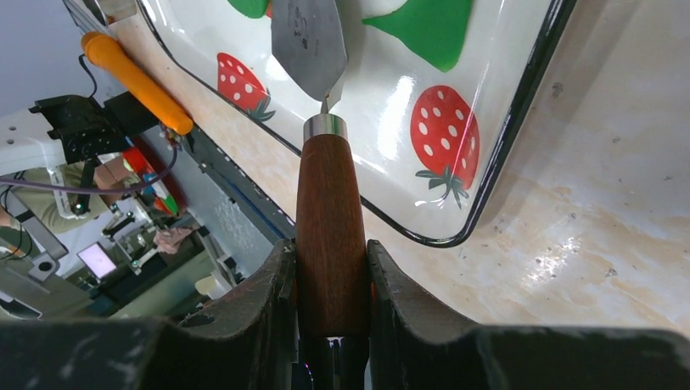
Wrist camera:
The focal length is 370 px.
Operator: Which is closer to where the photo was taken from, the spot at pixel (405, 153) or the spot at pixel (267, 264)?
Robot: the spot at pixel (267, 264)
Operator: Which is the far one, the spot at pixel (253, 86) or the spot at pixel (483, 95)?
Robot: the spot at pixel (253, 86)
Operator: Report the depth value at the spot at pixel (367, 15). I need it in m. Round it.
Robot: approximately 0.16m
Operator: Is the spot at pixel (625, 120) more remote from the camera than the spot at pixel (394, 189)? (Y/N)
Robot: N
